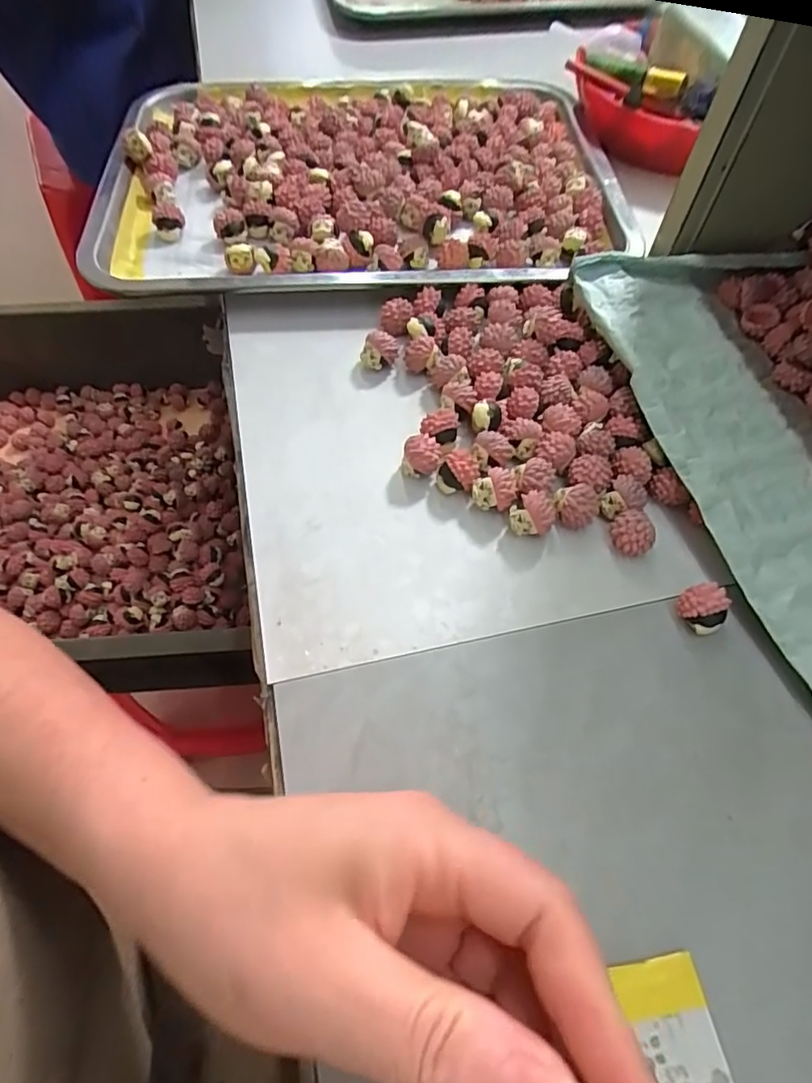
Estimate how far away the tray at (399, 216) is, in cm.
41.1
